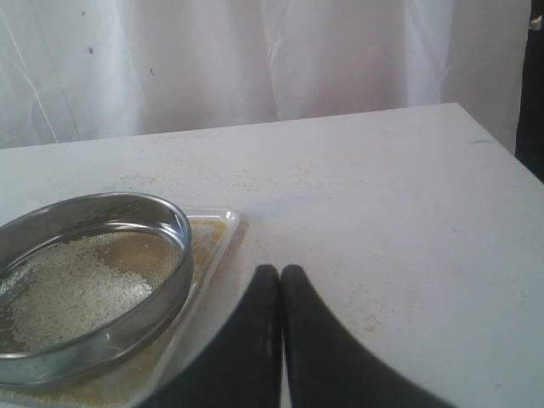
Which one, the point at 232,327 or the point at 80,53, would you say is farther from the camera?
the point at 80,53

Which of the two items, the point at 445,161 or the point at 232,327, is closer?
the point at 232,327

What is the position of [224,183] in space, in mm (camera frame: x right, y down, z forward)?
(-62, -5, 561)

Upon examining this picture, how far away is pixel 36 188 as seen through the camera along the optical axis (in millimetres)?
610

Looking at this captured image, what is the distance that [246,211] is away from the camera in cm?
49.5

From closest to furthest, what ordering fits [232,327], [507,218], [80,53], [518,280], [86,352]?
[232,327] < [86,352] < [518,280] < [507,218] < [80,53]

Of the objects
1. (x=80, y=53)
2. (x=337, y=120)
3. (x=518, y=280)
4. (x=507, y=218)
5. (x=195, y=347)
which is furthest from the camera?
(x=80, y=53)

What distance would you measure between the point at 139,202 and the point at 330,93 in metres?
0.447

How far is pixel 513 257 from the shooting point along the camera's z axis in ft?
1.254

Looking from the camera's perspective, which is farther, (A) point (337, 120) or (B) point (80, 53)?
(B) point (80, 53)

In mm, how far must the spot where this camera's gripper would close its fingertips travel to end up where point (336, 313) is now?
245

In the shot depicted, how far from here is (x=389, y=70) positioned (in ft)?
2.477

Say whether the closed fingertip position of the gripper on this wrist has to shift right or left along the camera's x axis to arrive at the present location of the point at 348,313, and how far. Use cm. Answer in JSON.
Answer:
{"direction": "right", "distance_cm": 6.3}

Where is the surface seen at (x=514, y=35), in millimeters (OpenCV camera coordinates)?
(408, -253, 707)

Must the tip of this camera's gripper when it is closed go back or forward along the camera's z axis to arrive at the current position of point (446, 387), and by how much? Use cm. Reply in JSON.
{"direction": "forward", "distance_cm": 16.4}

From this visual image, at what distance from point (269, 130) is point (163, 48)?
9.47 inches

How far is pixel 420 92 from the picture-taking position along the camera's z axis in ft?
2.530

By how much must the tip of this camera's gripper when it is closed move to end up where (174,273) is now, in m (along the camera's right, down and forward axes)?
(-0.078, 0.035, 0.214)

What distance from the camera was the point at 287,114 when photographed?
0.787m

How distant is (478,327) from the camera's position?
1.057ft

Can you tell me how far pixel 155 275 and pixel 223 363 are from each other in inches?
13.91

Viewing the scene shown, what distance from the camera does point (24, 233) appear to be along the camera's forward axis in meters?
0.417

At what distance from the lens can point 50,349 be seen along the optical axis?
11.27 inches

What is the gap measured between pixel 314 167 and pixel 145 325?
0.325 m

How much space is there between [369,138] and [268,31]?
26.3cm

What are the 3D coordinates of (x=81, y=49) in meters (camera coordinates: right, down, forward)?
(-0.338, -0.244, 0.753)

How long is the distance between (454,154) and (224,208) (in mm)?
313
